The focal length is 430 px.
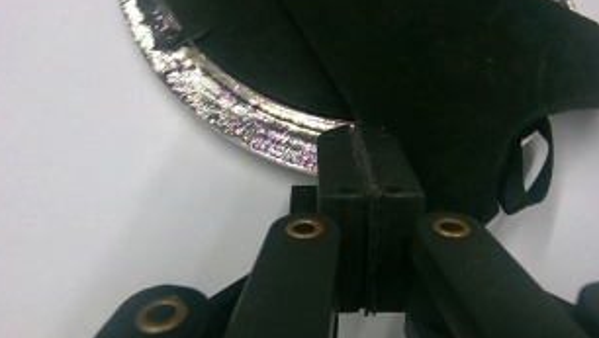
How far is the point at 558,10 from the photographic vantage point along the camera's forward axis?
110mm

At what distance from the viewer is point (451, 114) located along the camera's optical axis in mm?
103

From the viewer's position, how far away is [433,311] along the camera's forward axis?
0.07 m

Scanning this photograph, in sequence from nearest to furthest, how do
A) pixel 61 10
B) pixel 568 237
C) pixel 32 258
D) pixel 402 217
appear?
pixel 402 217 < pixel 568 237 < pixel 32 258 < pixel 61 10

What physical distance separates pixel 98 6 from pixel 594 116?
167 millimetres

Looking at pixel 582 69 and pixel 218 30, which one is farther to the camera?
pixel 218 30

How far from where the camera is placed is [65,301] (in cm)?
11.5

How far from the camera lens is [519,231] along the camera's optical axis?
0.10m

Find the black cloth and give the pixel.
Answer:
(460, 75)

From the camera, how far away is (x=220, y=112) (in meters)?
0.12

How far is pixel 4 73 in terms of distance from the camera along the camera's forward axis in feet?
0.51

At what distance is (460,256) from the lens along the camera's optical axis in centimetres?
6.5

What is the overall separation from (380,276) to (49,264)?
0.09 m

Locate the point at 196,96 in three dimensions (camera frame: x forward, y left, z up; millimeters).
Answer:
(120, 28, 20)

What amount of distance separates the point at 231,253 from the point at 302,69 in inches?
2.09

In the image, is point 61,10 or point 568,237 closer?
point 568,237

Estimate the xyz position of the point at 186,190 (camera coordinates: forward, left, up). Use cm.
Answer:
(12.3, 3.2, -0.6)
